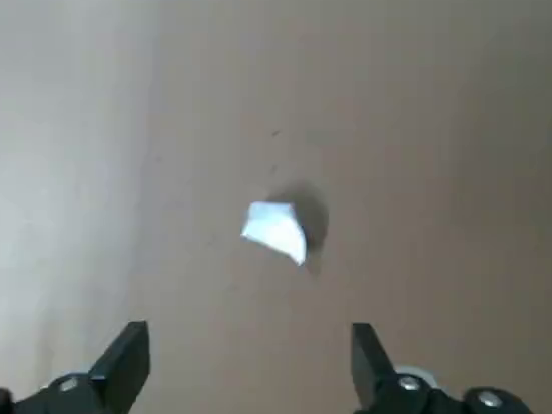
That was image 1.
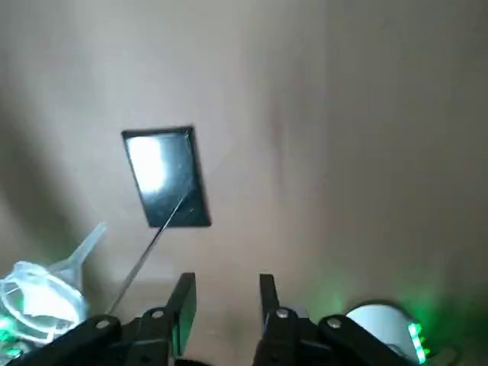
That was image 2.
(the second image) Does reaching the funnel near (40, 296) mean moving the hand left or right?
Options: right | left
left
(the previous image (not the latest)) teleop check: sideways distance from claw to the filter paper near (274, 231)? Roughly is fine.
1 cm right
